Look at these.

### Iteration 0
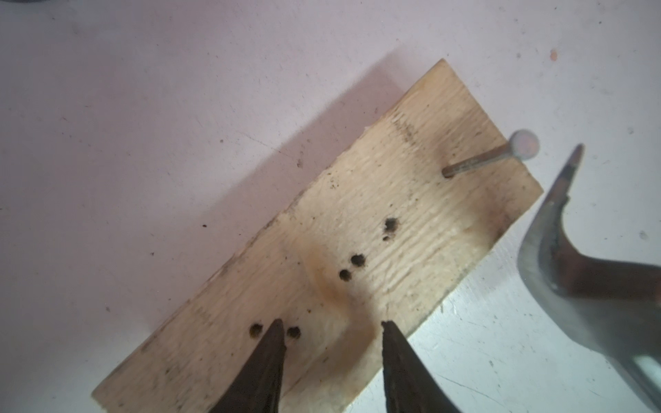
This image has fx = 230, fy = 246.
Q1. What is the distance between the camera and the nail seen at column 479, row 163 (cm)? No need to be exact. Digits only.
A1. 10


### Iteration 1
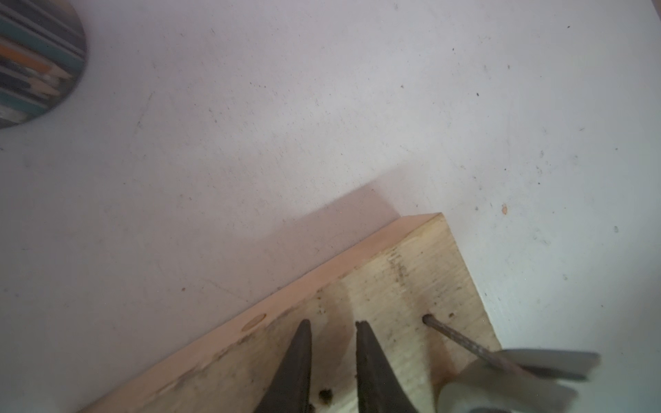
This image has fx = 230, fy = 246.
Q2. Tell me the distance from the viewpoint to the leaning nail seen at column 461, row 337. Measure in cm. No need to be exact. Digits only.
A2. 10

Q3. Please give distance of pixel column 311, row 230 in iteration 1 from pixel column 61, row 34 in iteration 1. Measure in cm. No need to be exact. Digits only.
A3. 14

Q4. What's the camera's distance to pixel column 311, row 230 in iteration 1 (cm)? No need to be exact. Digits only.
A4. 14

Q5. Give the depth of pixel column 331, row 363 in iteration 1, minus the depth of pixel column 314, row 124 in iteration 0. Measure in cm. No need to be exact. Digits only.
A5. -4

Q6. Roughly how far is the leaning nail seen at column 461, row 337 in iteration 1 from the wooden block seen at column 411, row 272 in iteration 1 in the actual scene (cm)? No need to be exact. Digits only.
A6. 3

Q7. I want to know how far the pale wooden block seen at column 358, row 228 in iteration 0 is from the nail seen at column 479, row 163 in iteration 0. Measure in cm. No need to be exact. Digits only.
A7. 6

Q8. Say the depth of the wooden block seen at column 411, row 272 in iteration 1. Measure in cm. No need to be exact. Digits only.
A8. 11

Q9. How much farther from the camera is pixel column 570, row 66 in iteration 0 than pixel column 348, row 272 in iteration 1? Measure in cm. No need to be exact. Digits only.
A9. 6

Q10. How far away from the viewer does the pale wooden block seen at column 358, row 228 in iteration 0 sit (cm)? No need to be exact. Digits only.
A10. 10

